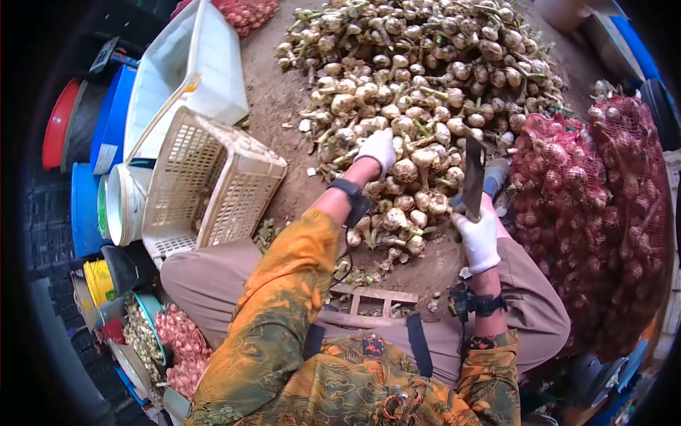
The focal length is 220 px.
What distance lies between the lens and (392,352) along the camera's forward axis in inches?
14.14

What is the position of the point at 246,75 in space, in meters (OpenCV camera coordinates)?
(-0.507, -0.638, 0.721)

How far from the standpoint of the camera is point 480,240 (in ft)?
0.976

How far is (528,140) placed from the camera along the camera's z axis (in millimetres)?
451

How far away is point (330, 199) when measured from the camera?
1.201 feet

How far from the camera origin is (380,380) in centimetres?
23.4

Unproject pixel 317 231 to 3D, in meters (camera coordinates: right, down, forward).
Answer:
(-0.065, 0.019, 0.321)

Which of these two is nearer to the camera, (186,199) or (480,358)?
(480,358)

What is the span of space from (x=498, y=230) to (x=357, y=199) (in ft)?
1.213

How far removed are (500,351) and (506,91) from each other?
2.222 feet

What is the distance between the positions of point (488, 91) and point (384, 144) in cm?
45.5

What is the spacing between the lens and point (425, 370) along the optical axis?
1.135 ft

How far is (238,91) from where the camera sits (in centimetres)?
64.5

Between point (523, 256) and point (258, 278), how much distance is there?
1.757ft

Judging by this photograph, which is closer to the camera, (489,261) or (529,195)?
(489,261)

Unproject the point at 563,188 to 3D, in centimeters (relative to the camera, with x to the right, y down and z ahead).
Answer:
(47.0, -7.2, 34.0)

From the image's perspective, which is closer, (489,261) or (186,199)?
(489,261)

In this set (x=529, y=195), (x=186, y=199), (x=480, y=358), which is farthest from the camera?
(x=186, y=199)

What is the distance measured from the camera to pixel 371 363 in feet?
0.894

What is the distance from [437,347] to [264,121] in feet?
2.876

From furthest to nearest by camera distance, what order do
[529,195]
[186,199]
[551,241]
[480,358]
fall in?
[186,199] > [529,195] > [551,241] > [480,358]

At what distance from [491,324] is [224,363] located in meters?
0.373

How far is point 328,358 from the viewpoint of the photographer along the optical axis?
0.826ft
